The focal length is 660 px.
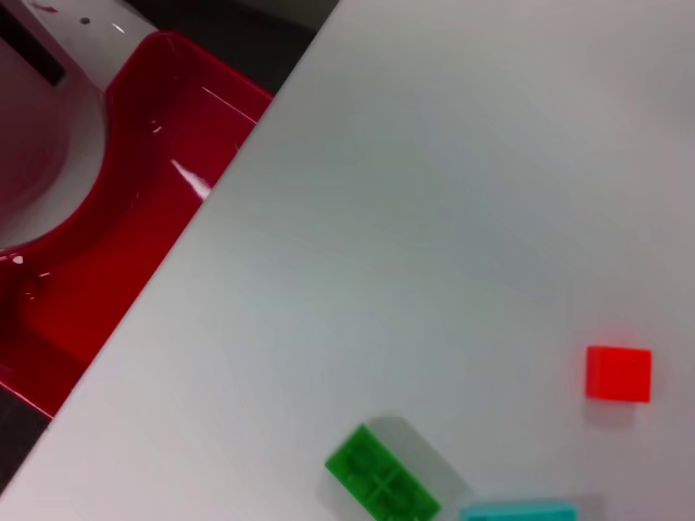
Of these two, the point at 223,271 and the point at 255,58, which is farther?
the point at 255,58

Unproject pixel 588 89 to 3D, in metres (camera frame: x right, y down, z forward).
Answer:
(0.075, -0.056, 0.213)

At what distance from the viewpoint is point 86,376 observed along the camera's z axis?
0.197 meters

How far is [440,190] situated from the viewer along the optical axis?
0.207 meters

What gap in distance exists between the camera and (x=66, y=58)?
0.560 meters

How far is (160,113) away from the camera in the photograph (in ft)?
2.353

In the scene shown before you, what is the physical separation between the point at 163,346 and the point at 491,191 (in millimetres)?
112

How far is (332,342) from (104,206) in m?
0.517

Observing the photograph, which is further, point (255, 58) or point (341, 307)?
point (255, 58)

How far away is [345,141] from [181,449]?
106mm

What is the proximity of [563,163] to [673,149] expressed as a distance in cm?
3.6

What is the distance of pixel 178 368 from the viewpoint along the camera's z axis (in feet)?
0.648

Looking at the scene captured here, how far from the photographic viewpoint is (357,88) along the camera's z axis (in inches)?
8.28

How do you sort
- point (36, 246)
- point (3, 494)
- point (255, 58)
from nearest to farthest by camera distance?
point (3, 494)
point (36, 246)
point (255, 58)

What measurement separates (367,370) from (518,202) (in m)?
0.071

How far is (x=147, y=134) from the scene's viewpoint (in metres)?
0.713

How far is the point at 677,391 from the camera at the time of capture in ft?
0.661

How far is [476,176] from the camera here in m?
0.208

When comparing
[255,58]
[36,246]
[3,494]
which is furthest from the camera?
[255,58]

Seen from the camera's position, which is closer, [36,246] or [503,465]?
[503,465]

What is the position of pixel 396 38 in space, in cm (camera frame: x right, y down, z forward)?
(1.4, -7.3, 21.3)

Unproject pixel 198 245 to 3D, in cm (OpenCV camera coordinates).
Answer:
(-4.8, -0.6, 20.2)

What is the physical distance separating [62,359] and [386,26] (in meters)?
0.611
